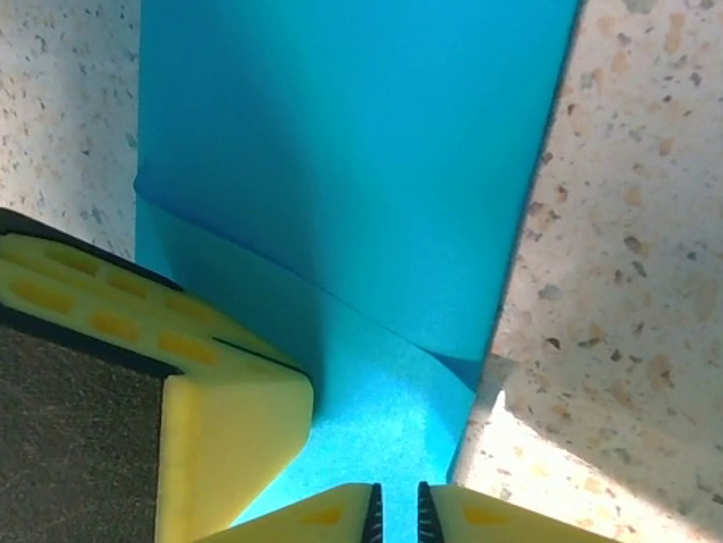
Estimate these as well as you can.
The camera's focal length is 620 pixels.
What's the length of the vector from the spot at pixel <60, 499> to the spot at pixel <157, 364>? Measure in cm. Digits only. 2.2
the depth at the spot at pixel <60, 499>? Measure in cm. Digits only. 8.7
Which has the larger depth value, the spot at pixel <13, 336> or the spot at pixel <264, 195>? spot at pixel <264, 195>
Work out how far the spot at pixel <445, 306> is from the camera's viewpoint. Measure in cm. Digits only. 10.8
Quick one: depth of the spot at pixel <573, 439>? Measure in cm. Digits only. 10.0
